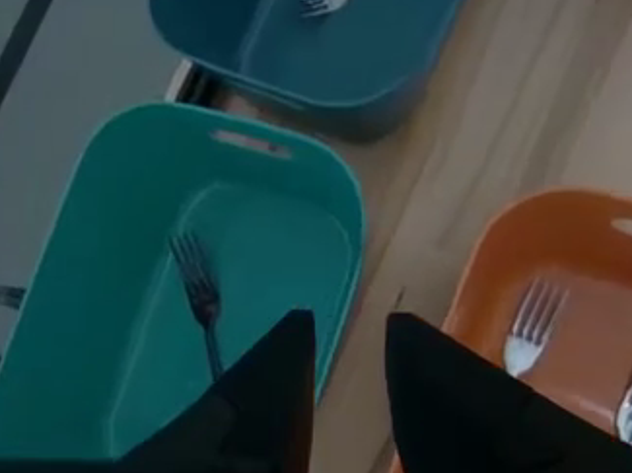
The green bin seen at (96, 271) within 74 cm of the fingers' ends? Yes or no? Yes
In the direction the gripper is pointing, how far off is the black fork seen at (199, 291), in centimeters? Roughly 34.0 cm
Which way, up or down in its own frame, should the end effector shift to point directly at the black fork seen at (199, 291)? Down
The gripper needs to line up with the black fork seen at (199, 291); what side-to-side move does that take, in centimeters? 9.1 cm left
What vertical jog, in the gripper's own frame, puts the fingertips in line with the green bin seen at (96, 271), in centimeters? 11.1 cm down
